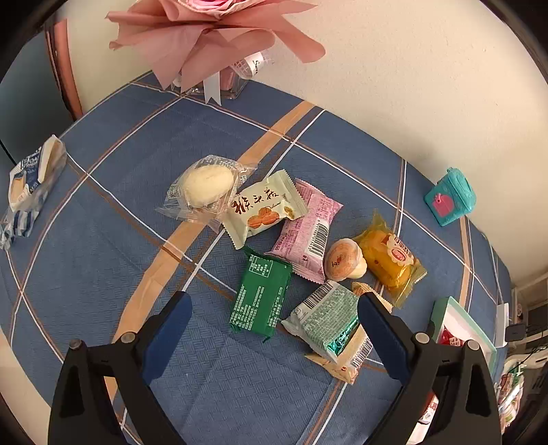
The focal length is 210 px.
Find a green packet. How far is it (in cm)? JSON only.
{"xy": [265, 280], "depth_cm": 18.8}
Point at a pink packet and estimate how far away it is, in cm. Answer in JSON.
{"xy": [301, 243], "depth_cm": 20.3}
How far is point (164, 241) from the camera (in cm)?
20.5
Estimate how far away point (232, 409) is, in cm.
15.1
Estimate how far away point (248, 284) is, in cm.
18.3
